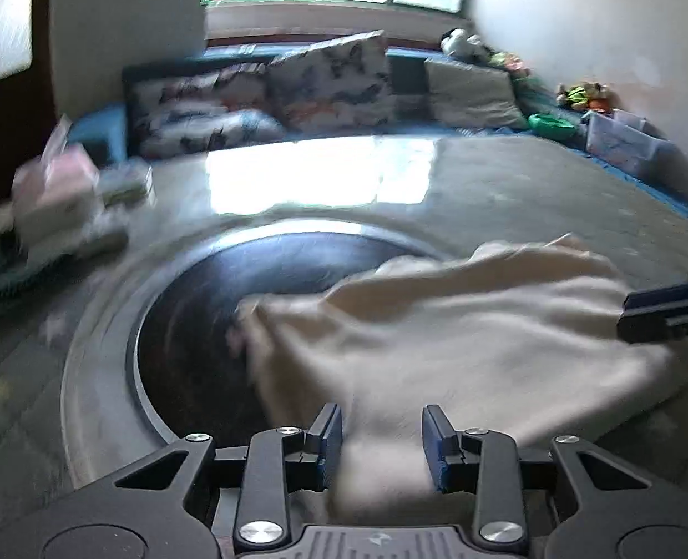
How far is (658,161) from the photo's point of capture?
64.07 inches

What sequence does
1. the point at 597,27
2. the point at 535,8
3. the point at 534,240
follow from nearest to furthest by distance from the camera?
the point at 534,240 < the point at 597,27 < the point at 535,8

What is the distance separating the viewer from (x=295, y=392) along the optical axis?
18.4 cm

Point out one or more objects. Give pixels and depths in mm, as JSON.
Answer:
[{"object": "grey quilted round table", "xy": [519, 185], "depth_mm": 479}, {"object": "cream cloth", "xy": [463, 323], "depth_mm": 227}]

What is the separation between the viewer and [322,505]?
0.473ft

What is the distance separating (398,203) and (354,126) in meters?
1.614

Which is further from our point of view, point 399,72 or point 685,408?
point 399,72

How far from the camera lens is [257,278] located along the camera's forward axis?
292 millimetres

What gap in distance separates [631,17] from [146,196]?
258.0cm

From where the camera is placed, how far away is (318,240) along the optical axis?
338 mm

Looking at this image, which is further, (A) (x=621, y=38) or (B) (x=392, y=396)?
(A) (x=621, y=38)

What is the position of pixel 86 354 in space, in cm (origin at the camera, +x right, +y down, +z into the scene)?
(-16.2, 4.3, 21.8)

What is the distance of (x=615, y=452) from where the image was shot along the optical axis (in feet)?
0.536

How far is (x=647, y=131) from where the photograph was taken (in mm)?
1622

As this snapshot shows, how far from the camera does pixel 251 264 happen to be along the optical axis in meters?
0.305

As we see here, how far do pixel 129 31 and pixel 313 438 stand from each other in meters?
2.105

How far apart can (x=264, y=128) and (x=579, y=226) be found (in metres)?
1.460

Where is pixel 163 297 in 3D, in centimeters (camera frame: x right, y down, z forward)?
(-12.6, 1.1, 26.8)
